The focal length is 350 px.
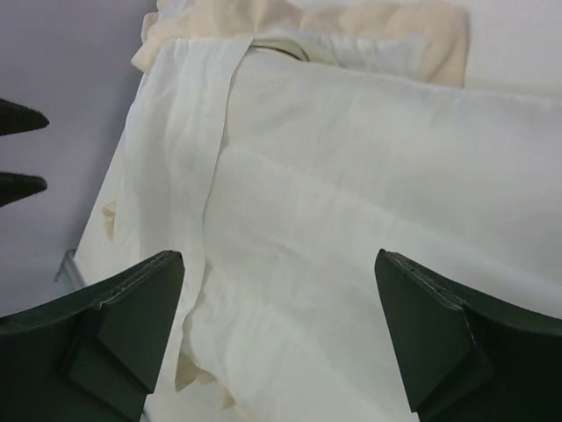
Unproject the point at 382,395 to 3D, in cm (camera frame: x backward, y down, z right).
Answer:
(-22.9, 12.4, 6.9)

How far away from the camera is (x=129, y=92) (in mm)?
647

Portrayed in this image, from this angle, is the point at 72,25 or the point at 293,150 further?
the point at 72,25

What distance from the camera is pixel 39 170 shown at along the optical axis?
2.045ft

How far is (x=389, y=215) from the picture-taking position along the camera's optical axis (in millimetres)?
242

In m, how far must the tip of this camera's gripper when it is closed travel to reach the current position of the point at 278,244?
0.15

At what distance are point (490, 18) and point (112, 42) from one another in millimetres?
561

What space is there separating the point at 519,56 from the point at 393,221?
17.5 centimetres

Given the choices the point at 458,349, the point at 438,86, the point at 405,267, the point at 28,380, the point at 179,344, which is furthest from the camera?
the point at 179,344

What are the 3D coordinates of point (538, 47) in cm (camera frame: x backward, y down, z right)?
(-26.6, -12.6, 20.2)

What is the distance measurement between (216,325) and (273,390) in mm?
88

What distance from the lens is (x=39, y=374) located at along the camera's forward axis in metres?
0.06

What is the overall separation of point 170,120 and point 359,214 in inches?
9.26

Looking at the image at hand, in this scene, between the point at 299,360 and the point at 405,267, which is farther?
the point at 299,360

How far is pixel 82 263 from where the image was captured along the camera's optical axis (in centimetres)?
67.5

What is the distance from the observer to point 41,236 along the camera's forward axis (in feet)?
2.29

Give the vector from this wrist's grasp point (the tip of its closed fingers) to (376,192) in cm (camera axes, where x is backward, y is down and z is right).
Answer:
(-10.0, -3.1, 7.3)

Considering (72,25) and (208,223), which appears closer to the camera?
(208,223)

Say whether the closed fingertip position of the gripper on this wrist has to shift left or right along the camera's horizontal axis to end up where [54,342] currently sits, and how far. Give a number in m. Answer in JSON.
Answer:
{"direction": "left", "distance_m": 0.041}

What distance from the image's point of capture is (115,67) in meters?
0.61

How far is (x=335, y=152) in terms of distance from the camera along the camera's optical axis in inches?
10.75

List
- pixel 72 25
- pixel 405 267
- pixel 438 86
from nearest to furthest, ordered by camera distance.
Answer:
1. pixel 405 267
2. pixel 438 86
3. pixel 72 25

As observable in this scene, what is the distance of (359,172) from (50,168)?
61.2 cm

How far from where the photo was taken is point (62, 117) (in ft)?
1.96

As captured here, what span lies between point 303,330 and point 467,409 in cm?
20.6

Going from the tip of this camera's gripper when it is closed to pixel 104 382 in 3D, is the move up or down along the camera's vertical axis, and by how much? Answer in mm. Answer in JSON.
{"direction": "down", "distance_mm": 24}

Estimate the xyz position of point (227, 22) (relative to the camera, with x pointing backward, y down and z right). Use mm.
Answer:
(-352, -192, -53)
